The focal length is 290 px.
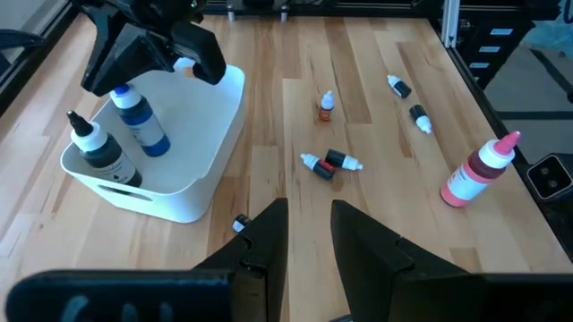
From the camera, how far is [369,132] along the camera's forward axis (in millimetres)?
439

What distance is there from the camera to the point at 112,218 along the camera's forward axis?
341mm

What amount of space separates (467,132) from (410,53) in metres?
0.214

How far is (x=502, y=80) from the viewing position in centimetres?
218.9

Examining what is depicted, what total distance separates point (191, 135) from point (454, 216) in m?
0.368

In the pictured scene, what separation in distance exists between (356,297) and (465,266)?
31.6 centimetres

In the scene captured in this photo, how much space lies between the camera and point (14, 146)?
39.4 cm

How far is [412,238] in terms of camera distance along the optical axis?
0.344 meters

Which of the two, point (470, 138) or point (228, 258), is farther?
point (470, 138)

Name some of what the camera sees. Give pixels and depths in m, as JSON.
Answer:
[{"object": "dark bottle", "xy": [100, 152], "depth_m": 0.287}, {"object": "blue bottle", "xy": [141, 127], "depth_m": 0.343}]

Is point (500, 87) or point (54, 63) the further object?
point (500, 87)

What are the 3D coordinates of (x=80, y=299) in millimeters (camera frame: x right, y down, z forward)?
(-25, 16, 35)

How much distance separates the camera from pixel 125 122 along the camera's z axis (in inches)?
13.21

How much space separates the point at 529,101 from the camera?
80.88 inches

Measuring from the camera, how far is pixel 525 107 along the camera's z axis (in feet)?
6.599

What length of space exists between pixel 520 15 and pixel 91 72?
85.9cm

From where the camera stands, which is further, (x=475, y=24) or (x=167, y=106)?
(x=475, y=24)

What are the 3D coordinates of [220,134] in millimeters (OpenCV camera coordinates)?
(-98, -43, 419)
